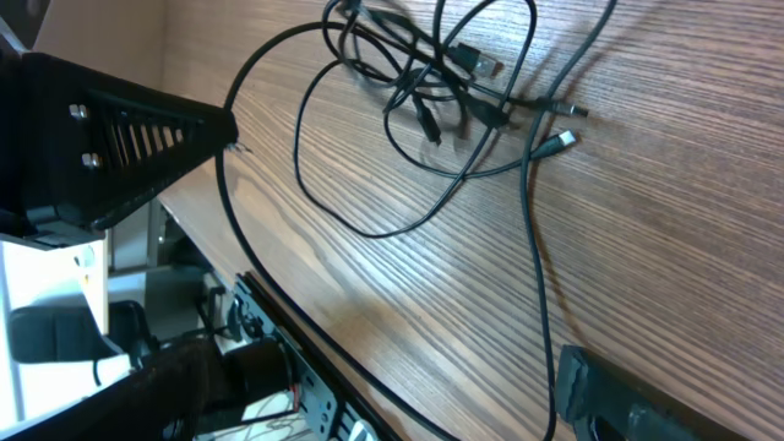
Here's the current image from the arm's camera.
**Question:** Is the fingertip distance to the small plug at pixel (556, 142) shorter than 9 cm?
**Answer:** no

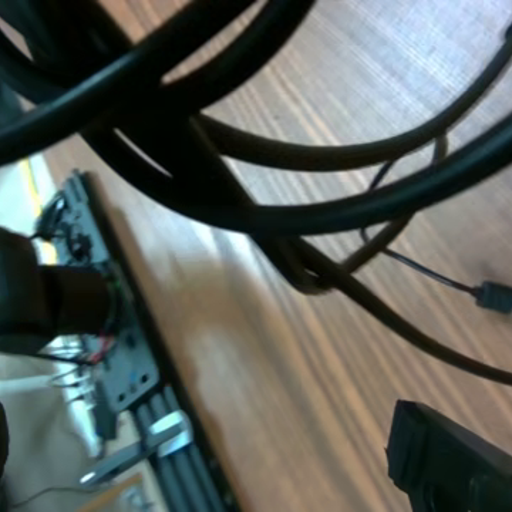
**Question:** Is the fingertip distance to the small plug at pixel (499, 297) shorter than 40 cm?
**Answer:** yes

